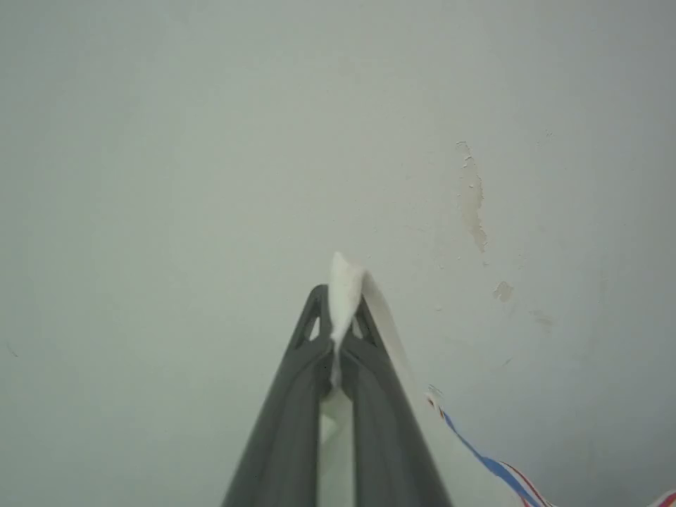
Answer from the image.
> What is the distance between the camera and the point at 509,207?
28.2cm
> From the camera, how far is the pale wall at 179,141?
30.1cm
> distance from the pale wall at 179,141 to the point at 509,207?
28.6cm
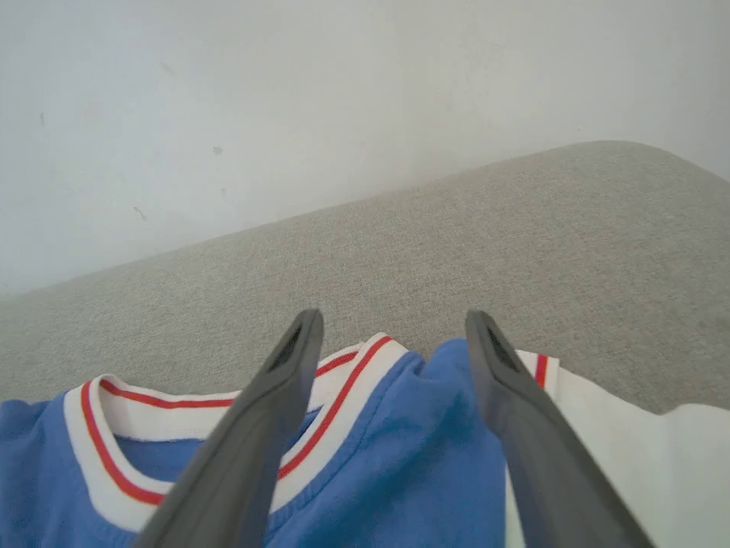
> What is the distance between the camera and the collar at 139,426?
19.8cm
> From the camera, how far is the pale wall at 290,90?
39.6cm
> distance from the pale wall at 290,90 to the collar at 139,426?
33.6cm
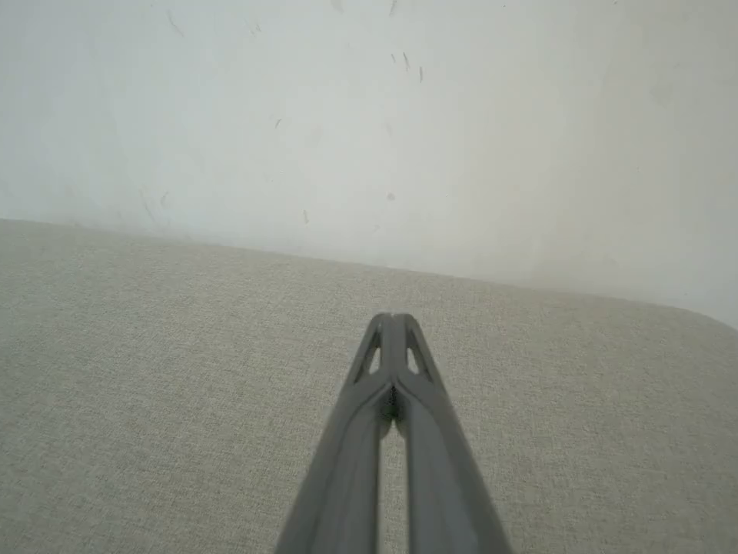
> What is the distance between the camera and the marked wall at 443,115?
43.7cm
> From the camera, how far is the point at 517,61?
38.9cm
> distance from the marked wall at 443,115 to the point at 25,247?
50.7cm
